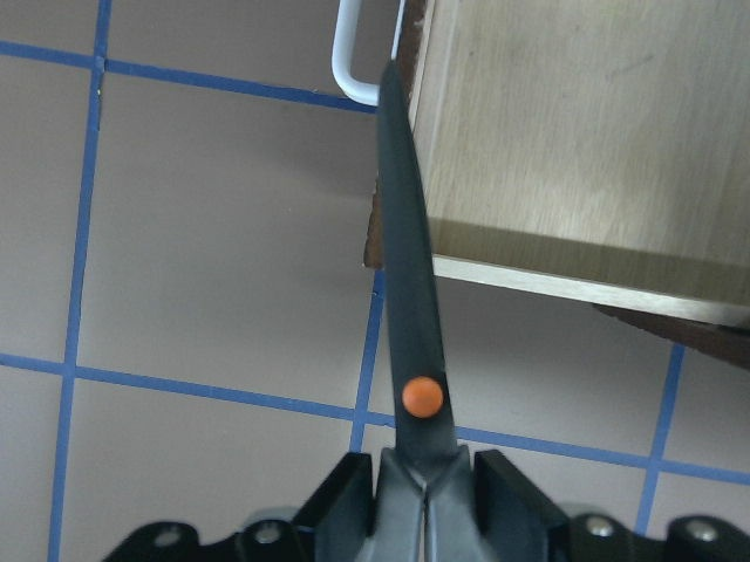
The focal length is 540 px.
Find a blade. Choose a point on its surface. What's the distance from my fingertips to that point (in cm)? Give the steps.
Where the fingertips would meet: pixel (420, 477), depth ≈ 16.0 cm
Blade: pixel (425, 441), depth ≈ 14.2 cm
Ahead = object depth - fingertip depth = 14.2 - 16.0 = -1.8 cm
Right of the fingertips ≈ 0.0 cm
Down from the fingertips ≈ -1.6 cm
Distance = sqrt(ahead^2 + right^2 + down^2) = sqrt((-1.8)^2 + 0.0^2 + (-1.6)^2) = 2.4 cm
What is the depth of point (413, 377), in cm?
14.0
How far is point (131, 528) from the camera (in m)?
0.451
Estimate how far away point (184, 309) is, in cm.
43.2
